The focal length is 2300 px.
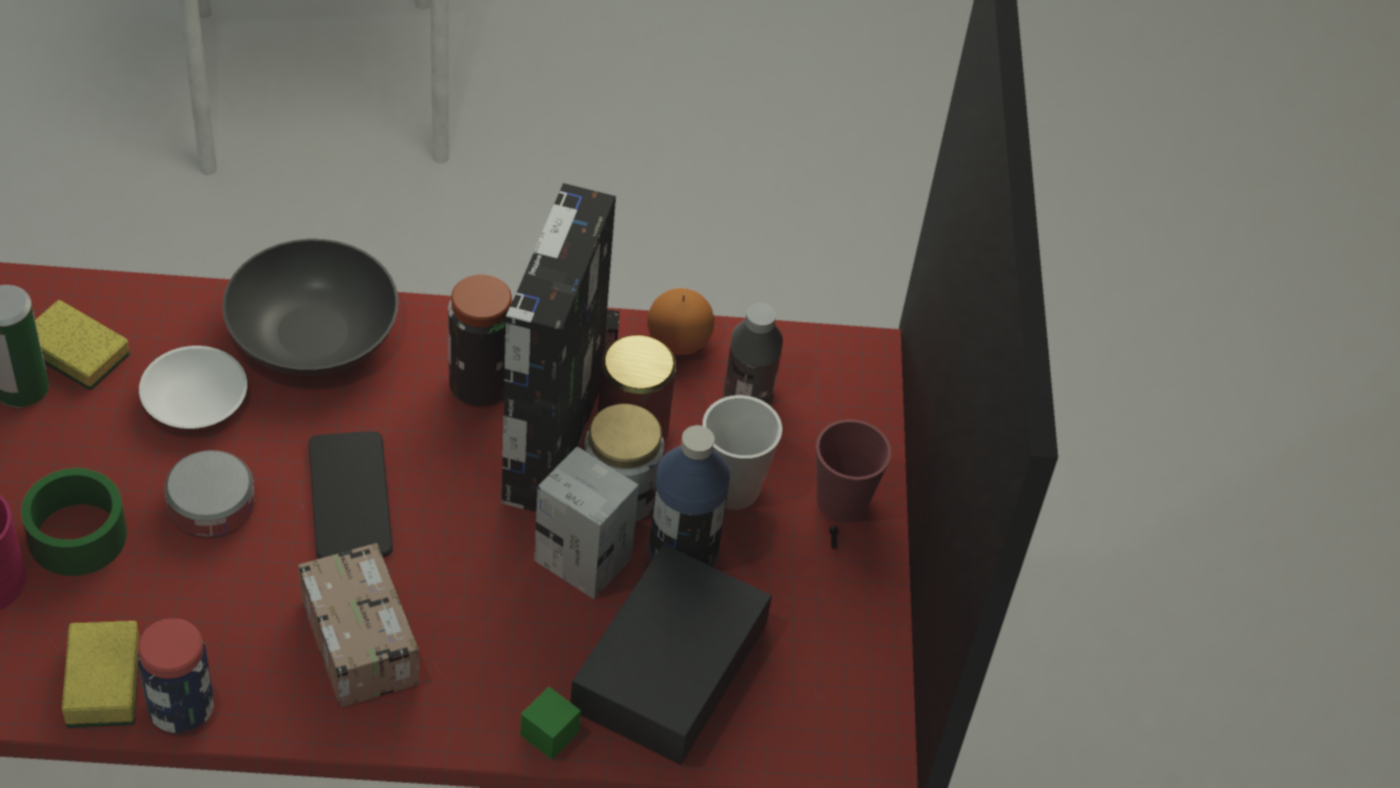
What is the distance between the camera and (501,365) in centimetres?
232.1

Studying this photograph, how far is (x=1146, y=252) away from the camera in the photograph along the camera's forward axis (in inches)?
150.74

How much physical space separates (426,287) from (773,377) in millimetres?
1395

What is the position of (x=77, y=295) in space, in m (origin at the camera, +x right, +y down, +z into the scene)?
(-0.652, -0.103, 2.413)

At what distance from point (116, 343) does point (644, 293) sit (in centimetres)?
143.2

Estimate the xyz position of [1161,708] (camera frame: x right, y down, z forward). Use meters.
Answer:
(0.655, 0.446, 3.267)

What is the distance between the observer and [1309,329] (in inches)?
147.63

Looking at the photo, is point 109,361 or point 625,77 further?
point 625,77

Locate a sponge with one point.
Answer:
[101,674]

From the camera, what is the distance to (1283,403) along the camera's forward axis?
364.5cm

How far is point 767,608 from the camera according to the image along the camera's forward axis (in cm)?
219.1

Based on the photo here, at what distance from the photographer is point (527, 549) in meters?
2.257

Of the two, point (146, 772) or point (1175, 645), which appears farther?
point (1175, 645)

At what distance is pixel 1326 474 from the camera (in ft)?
11.684

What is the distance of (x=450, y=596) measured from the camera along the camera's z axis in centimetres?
221.5

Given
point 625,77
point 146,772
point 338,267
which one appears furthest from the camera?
point 625,77

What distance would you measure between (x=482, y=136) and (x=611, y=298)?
41.3cm

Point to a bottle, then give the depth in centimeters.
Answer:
(754,355), 232.0 centimeters

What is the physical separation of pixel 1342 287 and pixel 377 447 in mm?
2061
